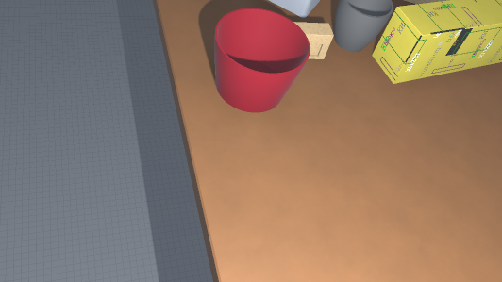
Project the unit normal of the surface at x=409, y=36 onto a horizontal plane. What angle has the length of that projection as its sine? 90°.
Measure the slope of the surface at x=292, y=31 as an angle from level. 83°.
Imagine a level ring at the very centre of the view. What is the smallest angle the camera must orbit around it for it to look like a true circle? 39°.
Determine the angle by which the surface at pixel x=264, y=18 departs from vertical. 7°.
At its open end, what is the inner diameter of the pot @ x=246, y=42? 11.7 centimetres.
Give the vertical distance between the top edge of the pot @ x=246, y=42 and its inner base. 8.0 centimetres.
